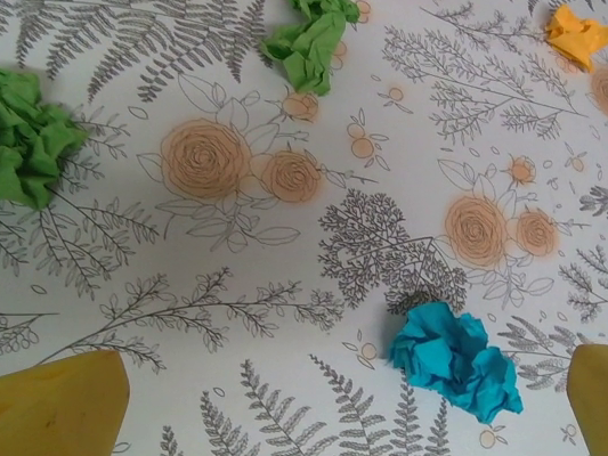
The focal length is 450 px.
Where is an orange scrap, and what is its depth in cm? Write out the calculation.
Location: (580, 34)
Opposite edges: (549, 19), (599, 50)
Apparent size = √((599 - 549)² + (50 - 19)²) = 59 px
True size ≈ 4.1 cm
Depth = focal length · true size / apparent size = 450 · 4.1 / 59 = 31.3 cm
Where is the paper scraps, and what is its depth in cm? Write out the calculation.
Location: (454, 359)
Opposite edges: (401, 329), (518, 390)
Apparent size = √((518 - 401)² + (390 - 329)²) = 132 px
True size ≈ 5.7 cm
Depth = focal length · true size / apparent size = 450 · 5.7 / 132 = 19.4 cm
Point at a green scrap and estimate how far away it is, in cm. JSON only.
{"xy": [311, 29], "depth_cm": 20.8}
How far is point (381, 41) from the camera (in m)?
0.260
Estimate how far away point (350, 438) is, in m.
0.191
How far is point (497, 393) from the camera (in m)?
0.193
